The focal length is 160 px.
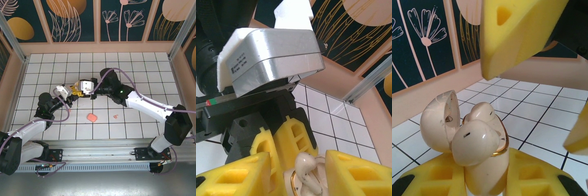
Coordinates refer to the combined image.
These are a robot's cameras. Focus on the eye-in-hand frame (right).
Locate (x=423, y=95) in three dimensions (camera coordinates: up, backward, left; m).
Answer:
(0.010, -0.602, 0.253)

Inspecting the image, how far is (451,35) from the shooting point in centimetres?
66.2

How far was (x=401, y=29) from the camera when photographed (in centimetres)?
49.2

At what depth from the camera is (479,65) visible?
84.5 cm

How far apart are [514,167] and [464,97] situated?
636mm

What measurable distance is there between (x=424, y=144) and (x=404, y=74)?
0.248m

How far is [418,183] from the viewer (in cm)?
6.3

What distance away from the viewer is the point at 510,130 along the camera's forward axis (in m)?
0.470

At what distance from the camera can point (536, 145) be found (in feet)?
1.341

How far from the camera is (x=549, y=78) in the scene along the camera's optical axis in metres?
0.787

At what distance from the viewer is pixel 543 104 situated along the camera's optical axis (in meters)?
0.589

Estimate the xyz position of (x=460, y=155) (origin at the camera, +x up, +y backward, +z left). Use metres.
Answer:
(-0.024, -0.066, 0.013)

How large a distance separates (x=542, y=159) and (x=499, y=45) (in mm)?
373

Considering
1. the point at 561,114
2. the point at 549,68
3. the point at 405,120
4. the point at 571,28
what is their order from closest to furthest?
the point at 571,28 → the point at 561,114 → the point at 405,120 → the point at 549,68

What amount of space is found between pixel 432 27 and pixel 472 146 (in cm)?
62.4

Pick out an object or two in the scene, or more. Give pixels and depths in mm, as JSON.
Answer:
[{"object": "cream earbud", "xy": [474, 143], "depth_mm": 64}, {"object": "cream charging case", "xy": [438, 123], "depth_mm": 78}, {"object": "open charging case", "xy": [483, 173], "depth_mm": 72}]

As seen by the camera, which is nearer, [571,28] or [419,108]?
[571,28]

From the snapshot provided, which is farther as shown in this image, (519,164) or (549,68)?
(549,68)
